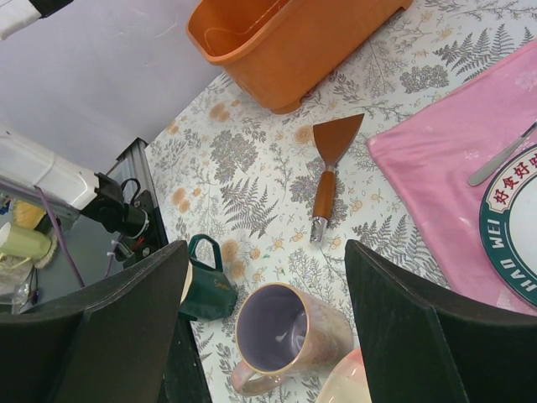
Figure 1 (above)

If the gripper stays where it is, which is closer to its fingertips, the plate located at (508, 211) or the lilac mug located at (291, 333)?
the lilac mug
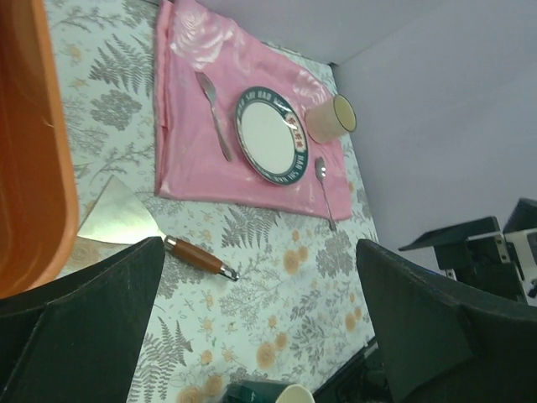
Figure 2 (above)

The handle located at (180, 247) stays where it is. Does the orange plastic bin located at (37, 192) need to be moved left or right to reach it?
right
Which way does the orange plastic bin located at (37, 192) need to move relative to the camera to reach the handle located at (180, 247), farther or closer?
farther
